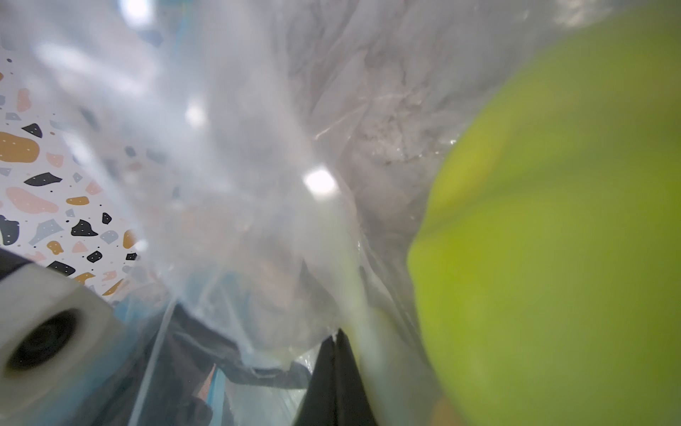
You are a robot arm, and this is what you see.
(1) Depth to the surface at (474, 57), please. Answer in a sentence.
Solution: It's about 8.0 cm away.
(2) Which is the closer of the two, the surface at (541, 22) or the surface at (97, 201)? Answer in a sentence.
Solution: The surface at (541, 22) is the nearer one.
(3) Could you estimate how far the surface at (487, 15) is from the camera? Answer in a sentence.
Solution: That's 7.6 cm.
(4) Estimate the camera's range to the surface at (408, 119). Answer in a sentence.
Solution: It's 10.4 cm away.
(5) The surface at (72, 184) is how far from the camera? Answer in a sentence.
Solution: The surface at (72, 184) sits about 51.5 cm away.
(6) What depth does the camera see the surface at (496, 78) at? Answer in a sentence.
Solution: The camera is 7.6 cm from the surface at (496, 78).
